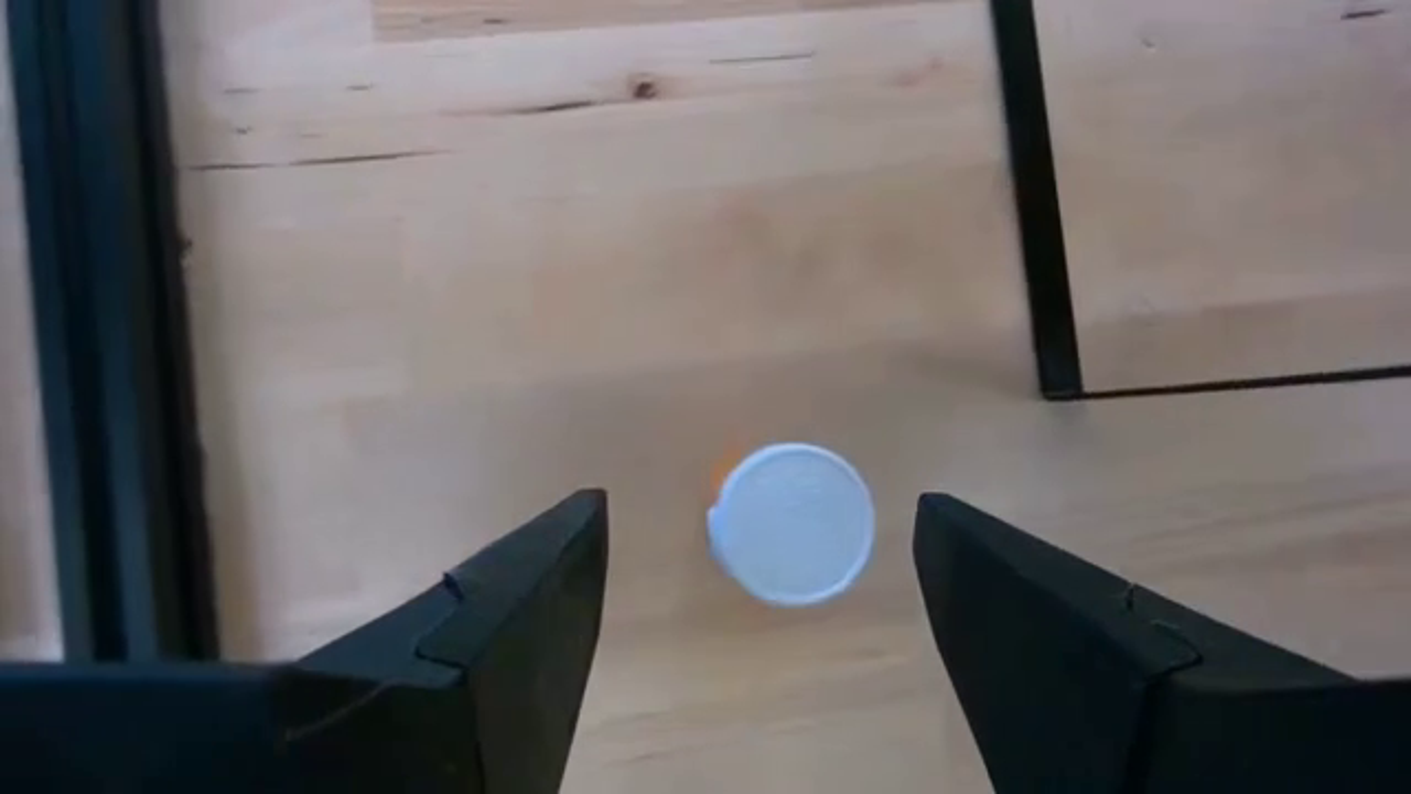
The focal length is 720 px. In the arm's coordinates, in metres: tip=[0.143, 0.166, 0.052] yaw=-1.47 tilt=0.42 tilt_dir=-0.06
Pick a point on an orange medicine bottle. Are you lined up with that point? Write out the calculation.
Orange medicine bottle: at (790, 523)
Spot straight below the gripper: (770, 523)
Error right in the picture ≈ 0.003 m
Error up in the picture ≈ 0.000 m
Picture right, in the arm's axes = (cos(yaw), sin(yaw)) = (cos(-1.47), sin(-1.47)) = (0.101, -0.995)
Picture up, in the arm's axes = (-sin(yaw), cos(yaw)) = (0.995, 0.101)
Move = error right × picture right + error up × picture up = 0.003 × (0.101, -0.995) + 0.000 × (0.995, 0.101) = (0.000, -0.003) m
Target = tip + move = (0.143, 0.166) + (0.000, -0.003) = (0.143, 0.163) m
Distance to move = √(0.000² + (-0.003)²) = 0.003 m
Lined up (within 0.02 m)? 0.003 < 0.02, so yes
